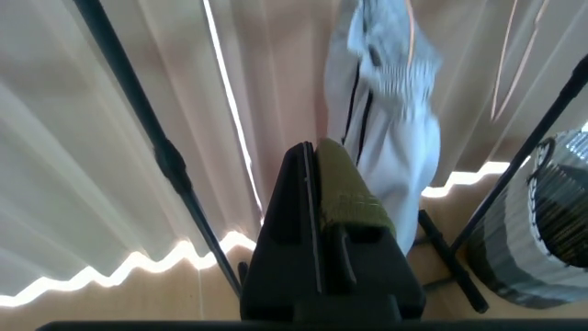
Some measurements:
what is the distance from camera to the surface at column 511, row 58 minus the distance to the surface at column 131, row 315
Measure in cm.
-26.9 centimeters.
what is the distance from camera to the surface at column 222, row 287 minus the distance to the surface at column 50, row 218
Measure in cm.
29.9 centimeters.
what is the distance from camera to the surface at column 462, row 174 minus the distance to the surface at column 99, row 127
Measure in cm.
53.7 centimeters.
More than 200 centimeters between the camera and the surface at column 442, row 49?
No.
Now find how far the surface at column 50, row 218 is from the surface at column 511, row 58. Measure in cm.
125.7 centimeters.
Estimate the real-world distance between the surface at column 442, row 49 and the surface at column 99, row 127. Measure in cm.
78.5 centimeters.
